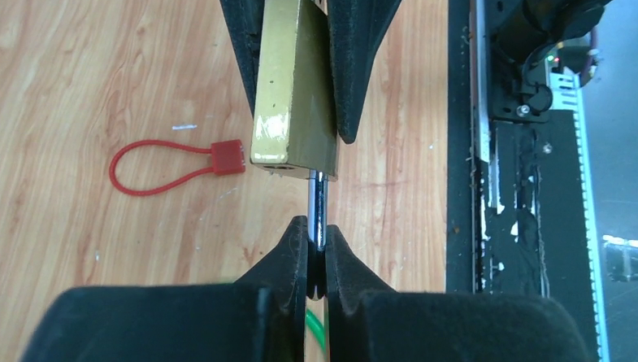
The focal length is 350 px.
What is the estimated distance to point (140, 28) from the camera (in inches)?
16.23

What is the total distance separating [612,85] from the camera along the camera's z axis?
1.414ft

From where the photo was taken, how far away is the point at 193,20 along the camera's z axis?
1.377 feet

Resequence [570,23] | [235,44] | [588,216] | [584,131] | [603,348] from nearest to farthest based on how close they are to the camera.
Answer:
[235,44], [570,23], [603,348], [588,216], [584,131]

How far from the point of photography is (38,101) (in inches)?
14.98

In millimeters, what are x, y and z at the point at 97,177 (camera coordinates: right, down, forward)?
(-231, -3, 363)

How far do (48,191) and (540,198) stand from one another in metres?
0.524

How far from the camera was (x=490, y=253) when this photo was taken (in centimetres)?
36.9

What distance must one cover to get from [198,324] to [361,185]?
1.153 ft

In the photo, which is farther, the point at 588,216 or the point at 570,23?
the point at 588,216

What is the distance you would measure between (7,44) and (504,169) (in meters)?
0.581

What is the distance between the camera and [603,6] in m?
0.310

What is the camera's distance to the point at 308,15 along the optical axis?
86 mm

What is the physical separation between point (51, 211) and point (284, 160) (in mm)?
380

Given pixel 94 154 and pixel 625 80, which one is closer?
pixel 94 154

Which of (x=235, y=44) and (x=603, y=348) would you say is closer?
(x=235, y=44)

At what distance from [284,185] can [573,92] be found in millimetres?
369

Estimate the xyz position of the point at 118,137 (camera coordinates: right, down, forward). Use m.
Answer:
(-0.216, -0.047, 0.376)

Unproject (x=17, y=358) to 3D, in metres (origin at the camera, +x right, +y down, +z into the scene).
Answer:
(-0.275, 0.162, 0.315)

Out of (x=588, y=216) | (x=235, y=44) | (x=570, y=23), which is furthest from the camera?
(x=588, y=216)

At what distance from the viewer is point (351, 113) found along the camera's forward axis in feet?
0.306

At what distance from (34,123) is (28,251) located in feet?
0.451

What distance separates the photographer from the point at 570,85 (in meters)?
0.429
